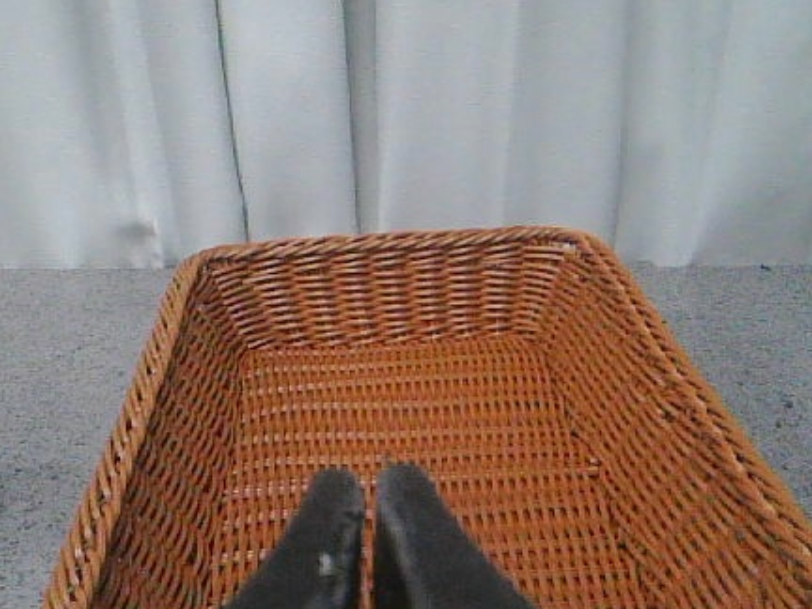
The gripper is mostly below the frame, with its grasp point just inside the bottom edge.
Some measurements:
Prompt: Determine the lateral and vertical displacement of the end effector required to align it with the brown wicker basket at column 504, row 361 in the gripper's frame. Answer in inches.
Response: Right 3.3 in; down 5.1 in

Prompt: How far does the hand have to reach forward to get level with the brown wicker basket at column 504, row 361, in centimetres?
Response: 37.0 cm

